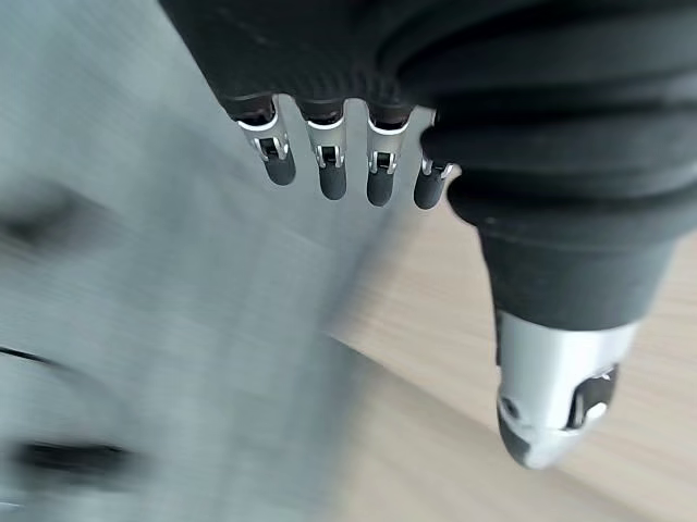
farther from viewpoint the point at (186,23) vs the point at (39,202): The point at (39,202).
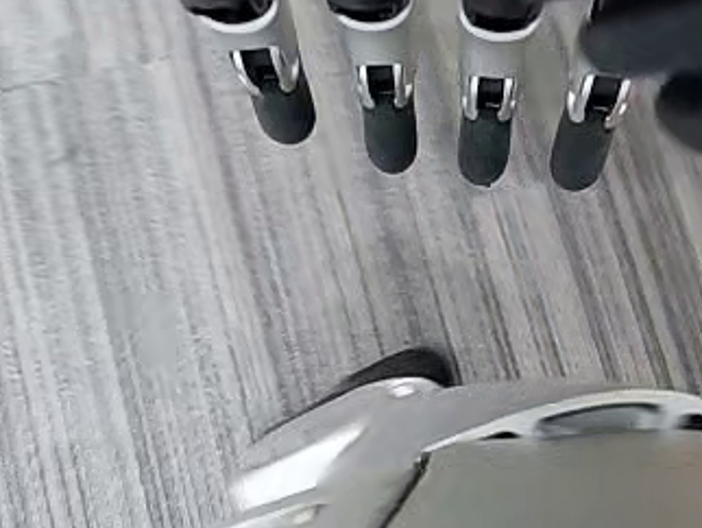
farther from viewpoint the point at (659,492) vs the point at (437,334): The point at (437,334).
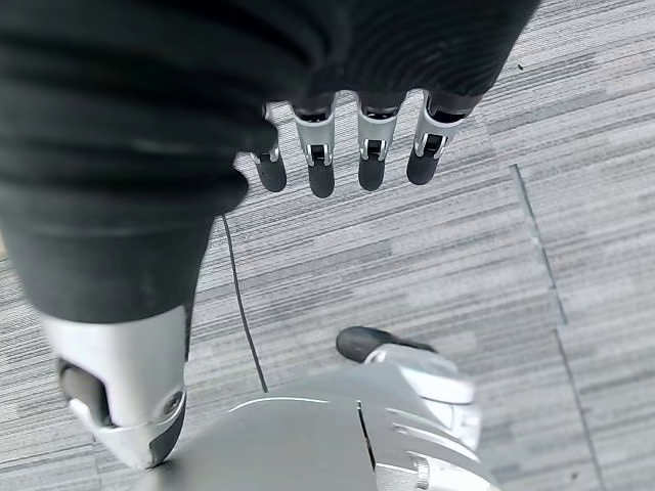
farther from viewpoint the point at (451,164) vs the point at (473,96): The point at (451,164).
